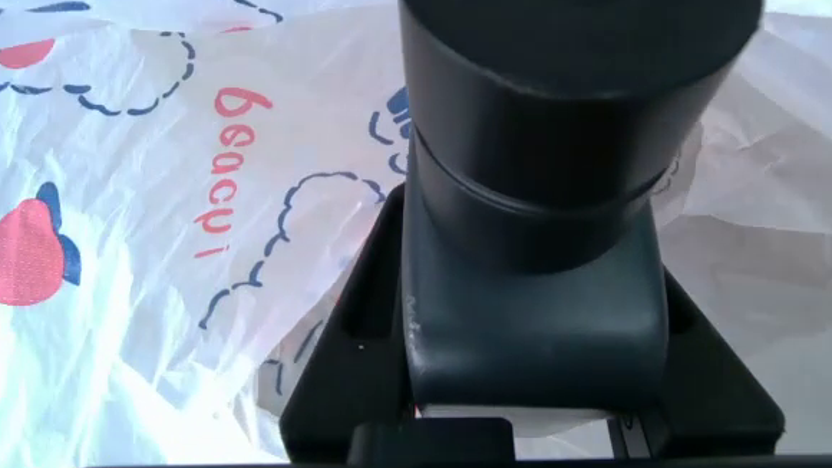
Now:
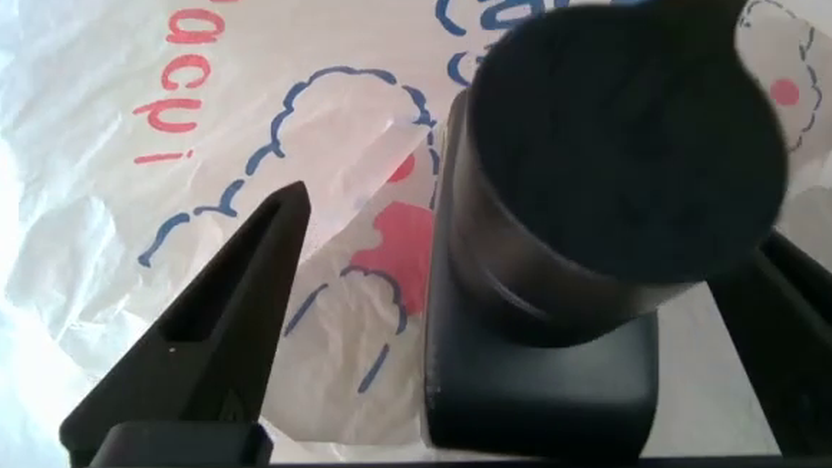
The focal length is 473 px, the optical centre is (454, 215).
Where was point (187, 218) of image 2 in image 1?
[228, 292]
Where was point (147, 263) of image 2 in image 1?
[204, 326]
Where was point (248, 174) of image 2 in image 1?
[266, 256]
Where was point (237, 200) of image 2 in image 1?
[260, 275]
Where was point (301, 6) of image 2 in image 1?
[295, 142]
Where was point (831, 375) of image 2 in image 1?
on the gripper
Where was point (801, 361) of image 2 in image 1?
on the gripper
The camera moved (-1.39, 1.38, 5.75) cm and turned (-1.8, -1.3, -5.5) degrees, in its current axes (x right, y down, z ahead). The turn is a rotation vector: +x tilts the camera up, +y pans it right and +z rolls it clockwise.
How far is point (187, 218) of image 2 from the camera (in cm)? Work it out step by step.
Match in image 1: (228, 292)
Lens distortion: small
Without the rotation = (228, 292) rotated by (1.8, 1.3, 5.5) degrees = (236, 255)
Parallax in x = 236 - 187 = 49 px
Pixels from centre = 236 - 454 = -218 px
Depth = (focal length * move right - pixels from centre * move ahead) / parallax = (473 * (-1.39) - (-218) * 5.75) / 49 = (-657.47 - (-1253.5)) / 49 = 596.03 / 49 = 12.2 cm
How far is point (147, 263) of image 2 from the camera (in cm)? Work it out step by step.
Match in image 1: (204, 326)
Lens distortion: small
Without the rotation = (204, 326) rotated by (1.8, 1.3, 5.5) degrees = (210, 286)
Parallax in x = 210 - 147 = 63 px
Pixels from centre = 210 - 454 = -244 px
Depth = (focal length * move right - pixels from centre * move ahead) / parallax = (473 * (-1.39) - (-244) * 5.75) / 63 = (-657.47 - (-1403)) / 63 = 745.53 / 63 = 11.8 cm
